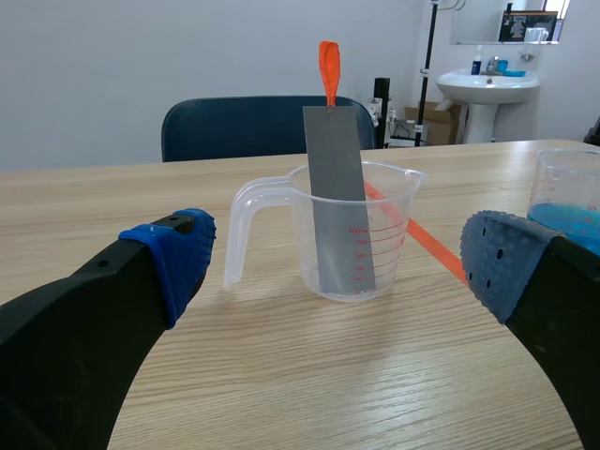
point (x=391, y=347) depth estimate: 235 mm
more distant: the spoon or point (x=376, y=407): no spoon in this image
